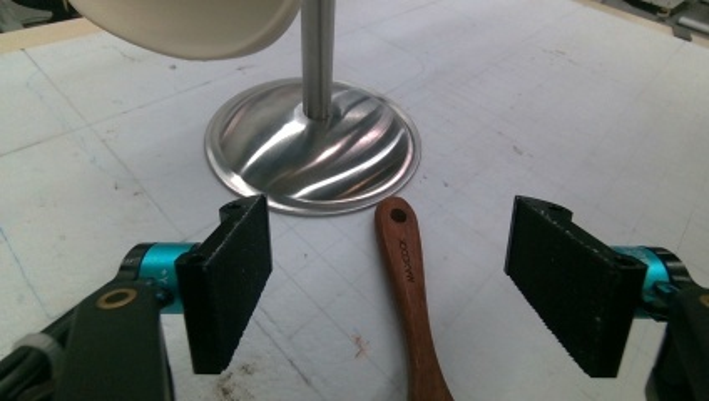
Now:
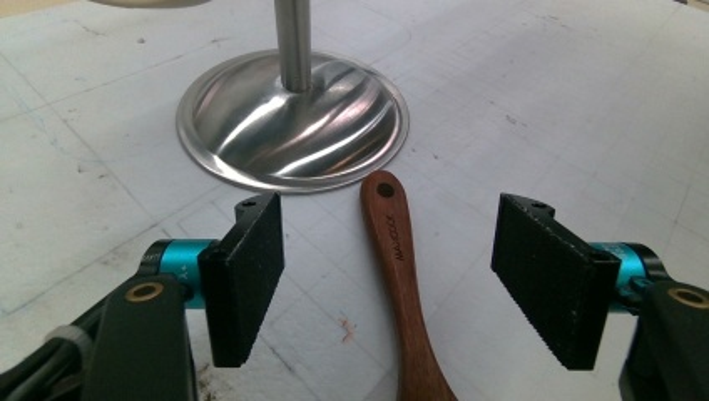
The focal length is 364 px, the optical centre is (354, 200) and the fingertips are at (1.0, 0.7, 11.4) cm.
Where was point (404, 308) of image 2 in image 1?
[414, 327]
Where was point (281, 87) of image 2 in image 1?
[302, 114]
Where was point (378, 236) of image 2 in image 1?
[391, 259]
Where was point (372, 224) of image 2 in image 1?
[385, 247]
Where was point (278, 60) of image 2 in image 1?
[300, 88]
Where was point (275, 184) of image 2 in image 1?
[293, 206]
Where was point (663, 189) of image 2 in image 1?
[663, 222]
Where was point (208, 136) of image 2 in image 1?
[232, 158]
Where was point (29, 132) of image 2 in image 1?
[71, 151]
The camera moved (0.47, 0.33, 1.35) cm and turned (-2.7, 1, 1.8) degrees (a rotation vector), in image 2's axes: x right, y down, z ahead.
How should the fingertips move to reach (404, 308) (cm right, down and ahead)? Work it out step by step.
Same point in image 1: (414, 327)
Lens distortion: small
Without the rotation = (414, 327) rotated by (2.7, -1, -1.8) degrees = (410, 306)
Shift in x = 410 - 404 = 6 px, too small to triangulate
Depth by eye ~ 15.0 cm
Right of the camera = (x - centre x) * depth / focal length = (404 - 354) * 15.0 / 364 = 2.1 cm
Down from the camera = (y - centre y) * depth / focal length = (308 - 200) * 15.0 / 364 = 4.5 cm
Offset = (right, down, depth) - fingertips = (2.1, 4.5, 15.0) - (1.0, 0.7, 11.4) = (1.1, 3.8, 3.6) cm
If I closed now, would that point be between the fingertips? no
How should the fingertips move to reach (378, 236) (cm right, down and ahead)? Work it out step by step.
Same point in image 1: (391, 259)
Lens distortion: small
Without the rotation = (391, 259) rotated by (2.7, -1, -1.8) degrees = (386, 240)
Shift in x = 386 - 378 = 8 px, too small to triangulate
Depth by eye ~ 17.1 cm
Right of the camera = (x - centre x) * depth / focal length = (378 - 354) * 17.1 / 364 = 1.1 cm
Down from the camera = (y - centre y) * depth / focal length = (236 - 200) * 17.1 / 364 = 1.7 cm
Offset = (right, down, depth) - fingertips = (1.1, 1.7, 17.1) - (1.0, 0.7, 11.4) = (0.1, 1.0, 5.7) cm
If I closed now, would that point be between the fingertips? no
